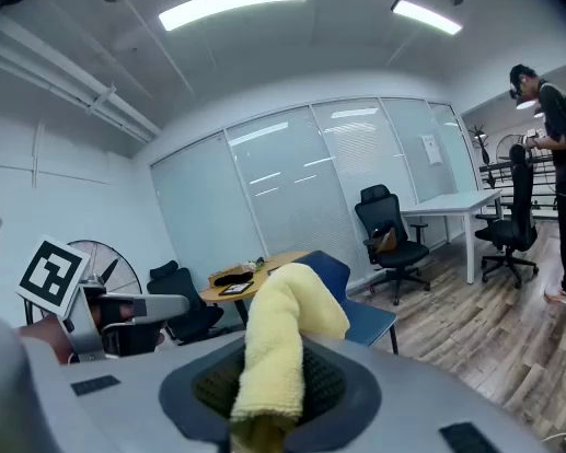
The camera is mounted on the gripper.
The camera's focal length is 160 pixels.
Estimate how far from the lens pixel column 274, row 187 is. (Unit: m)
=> 1.85 m
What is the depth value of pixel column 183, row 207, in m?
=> 1.78 m
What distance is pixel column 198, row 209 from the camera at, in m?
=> 1.79 m
